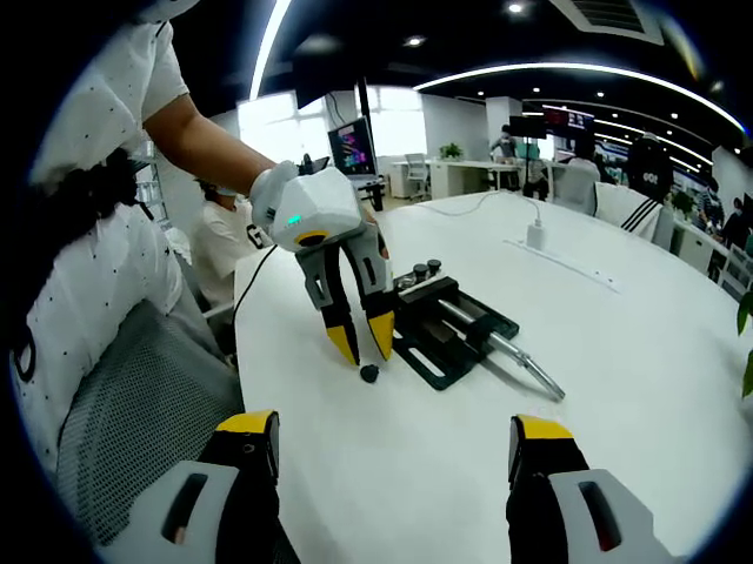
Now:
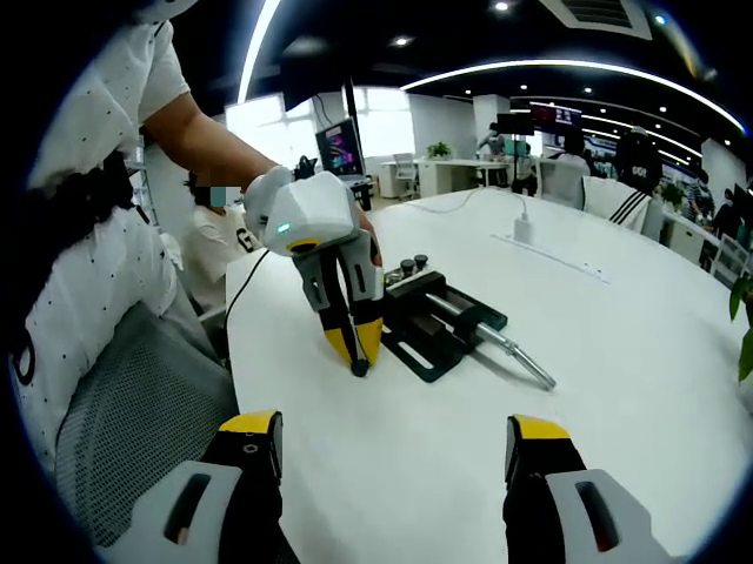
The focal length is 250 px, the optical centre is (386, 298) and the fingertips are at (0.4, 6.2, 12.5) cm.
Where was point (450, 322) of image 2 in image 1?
[462, 330]
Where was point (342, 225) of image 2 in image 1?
[351, 217]
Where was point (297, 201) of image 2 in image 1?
[306, 192]
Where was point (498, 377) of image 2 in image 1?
[508, 387]
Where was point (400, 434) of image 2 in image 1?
[407, 441]
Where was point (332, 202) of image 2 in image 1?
[340, 195]
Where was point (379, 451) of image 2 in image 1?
[384, 458]
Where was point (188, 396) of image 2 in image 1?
[194, 396]
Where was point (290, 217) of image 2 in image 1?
[299, 208]
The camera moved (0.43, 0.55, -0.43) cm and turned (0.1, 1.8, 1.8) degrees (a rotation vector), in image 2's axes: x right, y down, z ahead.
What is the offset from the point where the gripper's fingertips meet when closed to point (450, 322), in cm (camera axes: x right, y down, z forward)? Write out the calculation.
Match in image 1: (462, 330)
Lens distortion: small
Without the rotation = (462, 330) rotated by (-0.1, -1.8, -1.8) degrees = (454, 328)
Parallax in y = 328 - 322 = 6 px, too small to triangulate
Depth ~ 26.6 cm
Right of the camera ~ 6.9 cm
Down from the camera ~ 2.7 cm
Offset = (right, down, depth) - fingertips = (6.9, 2.7, 26.6) - (0.4, 6.2, 12.5) = (6.5, -3.5, 14.1) cm
Between the fingers? no
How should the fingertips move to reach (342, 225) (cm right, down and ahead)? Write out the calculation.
Match in image 1: (351, 217)
Lens distortion: small
Without the rotation = (351, 217) rotated by (-0.1, -1.8, -1.8) degrees = (340, 218)
Parallax in y = 218 - 225 = -7 px, too small to triangulate
Depth ~ 19.2 cm
Right of the camera ~ -3.5 cm
Down from the camera ~ -5.9 cm
Offset = (right, down, depth) - fingertips = (-3.5, -5.9, 19.2) - (0.4, 6.2, 12.5) = (-3.9, -12.1, 6.7) cm
Between the fingers? no
